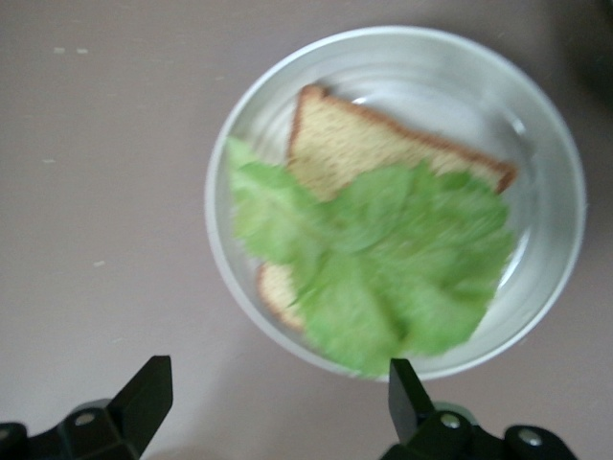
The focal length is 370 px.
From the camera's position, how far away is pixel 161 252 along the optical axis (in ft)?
0.960

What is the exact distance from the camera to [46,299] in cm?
35.7

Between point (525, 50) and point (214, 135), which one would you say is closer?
point (525, 50)

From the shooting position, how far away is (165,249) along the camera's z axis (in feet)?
0.954

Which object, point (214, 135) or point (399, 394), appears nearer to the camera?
point (399, 394)

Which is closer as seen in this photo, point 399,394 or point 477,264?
point 399,394

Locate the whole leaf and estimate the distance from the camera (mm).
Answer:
(384, 263), 203 mm

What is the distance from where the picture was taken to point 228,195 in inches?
9.15

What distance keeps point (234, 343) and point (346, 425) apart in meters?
0.113

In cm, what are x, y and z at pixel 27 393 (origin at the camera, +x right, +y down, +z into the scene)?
(-32.7, 18.8, 42.6)

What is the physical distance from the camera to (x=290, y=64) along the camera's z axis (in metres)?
0.189

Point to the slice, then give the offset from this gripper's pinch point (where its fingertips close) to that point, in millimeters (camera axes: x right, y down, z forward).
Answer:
(353, 144), offset (35, -106, 34)

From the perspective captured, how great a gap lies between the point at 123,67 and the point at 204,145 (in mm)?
76

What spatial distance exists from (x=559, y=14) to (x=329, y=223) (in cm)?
14.6

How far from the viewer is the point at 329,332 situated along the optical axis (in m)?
0.213

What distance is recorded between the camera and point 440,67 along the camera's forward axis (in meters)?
0.180

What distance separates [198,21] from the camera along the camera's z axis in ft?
0.729

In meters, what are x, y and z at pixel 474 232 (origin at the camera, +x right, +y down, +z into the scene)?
(0.087, 0.000, 0.193)

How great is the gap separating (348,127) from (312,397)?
0.710 feet
